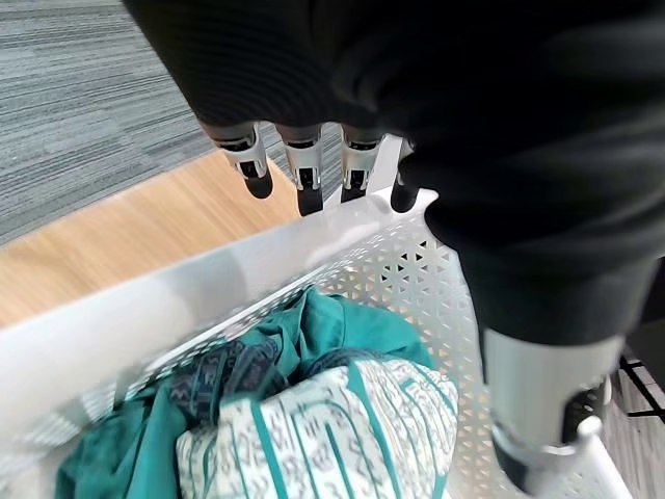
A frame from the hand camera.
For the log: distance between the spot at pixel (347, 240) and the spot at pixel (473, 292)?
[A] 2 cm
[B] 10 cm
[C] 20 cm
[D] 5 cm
B
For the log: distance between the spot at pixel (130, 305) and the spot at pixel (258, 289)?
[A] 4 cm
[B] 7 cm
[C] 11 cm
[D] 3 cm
A
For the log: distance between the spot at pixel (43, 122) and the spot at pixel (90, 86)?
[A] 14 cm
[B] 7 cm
A
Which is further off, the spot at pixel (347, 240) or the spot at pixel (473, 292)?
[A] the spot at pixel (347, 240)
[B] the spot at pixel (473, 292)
A
